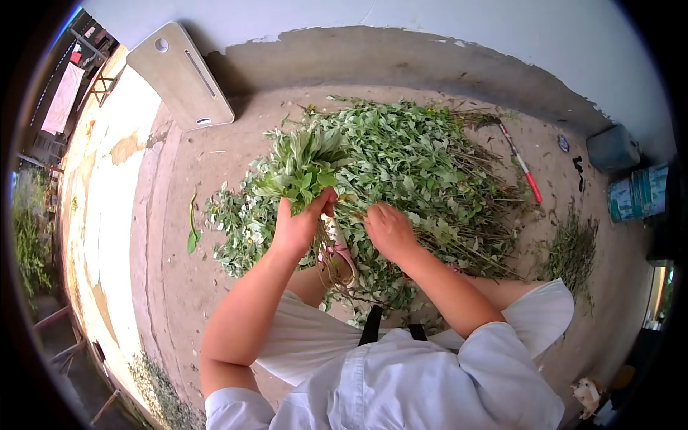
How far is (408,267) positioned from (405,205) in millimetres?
326

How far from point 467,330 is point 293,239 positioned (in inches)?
12.68

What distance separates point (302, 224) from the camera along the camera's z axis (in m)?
0.26

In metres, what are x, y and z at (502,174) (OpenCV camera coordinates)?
(0.623, -0.145, 0.719)

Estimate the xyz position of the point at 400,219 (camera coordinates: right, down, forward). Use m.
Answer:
(0.089, 0.016, 0.369)

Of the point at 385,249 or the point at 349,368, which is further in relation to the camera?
the point at 385,249

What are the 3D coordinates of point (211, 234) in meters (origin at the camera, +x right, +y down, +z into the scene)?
(-0.578, 0.104, 0.796)

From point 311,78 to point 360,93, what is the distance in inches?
8.47

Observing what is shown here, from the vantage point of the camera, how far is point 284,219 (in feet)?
0.87

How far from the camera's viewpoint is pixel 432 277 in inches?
12.83

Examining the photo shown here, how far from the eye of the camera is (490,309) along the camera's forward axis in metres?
0.29

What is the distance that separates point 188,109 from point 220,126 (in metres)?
0.19

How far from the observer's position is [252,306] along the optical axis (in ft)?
0.77

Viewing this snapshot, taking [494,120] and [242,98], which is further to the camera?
[242,98]

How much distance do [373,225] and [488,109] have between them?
0.84 metres

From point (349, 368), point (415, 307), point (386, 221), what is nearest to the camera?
point (349, 368)

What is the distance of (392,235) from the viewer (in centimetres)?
35.4

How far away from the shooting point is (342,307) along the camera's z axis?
0.72 m

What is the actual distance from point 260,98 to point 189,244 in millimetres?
738

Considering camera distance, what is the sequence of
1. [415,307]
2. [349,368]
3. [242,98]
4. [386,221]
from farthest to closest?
[242,98] → [415,307] → [386,221] → [349,368]

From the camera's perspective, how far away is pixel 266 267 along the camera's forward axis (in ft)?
0.82

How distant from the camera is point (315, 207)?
272 mm

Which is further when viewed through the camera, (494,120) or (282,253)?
(494,120)
